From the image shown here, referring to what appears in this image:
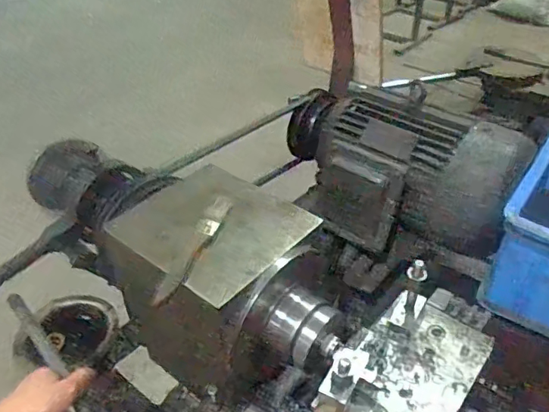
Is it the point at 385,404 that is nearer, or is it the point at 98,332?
the point at 385,404

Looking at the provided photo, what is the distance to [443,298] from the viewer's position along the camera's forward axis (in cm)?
60.2

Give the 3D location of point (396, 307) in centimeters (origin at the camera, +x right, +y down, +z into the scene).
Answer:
(13.5, 11.2, 55.2)

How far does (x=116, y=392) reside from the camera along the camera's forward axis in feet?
2.391

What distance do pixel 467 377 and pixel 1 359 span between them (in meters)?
0.604

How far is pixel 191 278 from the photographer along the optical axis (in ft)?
1.594

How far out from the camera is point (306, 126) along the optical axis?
871mm

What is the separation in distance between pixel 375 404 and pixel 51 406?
0.316 meters

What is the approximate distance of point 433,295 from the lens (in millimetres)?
602

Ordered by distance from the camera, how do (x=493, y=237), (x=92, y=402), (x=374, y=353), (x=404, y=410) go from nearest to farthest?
(x=404, y=410)
(x=374, y=353)
(x=493, y=237)
(x=92, y=402)

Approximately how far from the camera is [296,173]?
0.869 meters

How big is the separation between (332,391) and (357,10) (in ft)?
2.372

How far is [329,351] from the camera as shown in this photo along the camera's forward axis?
49.5 cm

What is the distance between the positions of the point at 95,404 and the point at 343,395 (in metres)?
0.425

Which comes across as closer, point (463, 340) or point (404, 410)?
point (404, 410)

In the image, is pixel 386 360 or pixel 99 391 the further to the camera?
pixel 99 391

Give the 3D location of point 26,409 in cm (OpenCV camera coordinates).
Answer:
(-23.6, 19.4, 49.9)

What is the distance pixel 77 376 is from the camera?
558mm

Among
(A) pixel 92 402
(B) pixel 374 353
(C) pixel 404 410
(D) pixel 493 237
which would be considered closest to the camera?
(C) pixel 404 410

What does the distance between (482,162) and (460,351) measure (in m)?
0.273

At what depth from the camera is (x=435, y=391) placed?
48.8 centimetres

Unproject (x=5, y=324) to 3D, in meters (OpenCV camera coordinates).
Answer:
(-0.360, 0.159, 0.705)

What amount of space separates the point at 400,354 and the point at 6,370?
1.782 ft
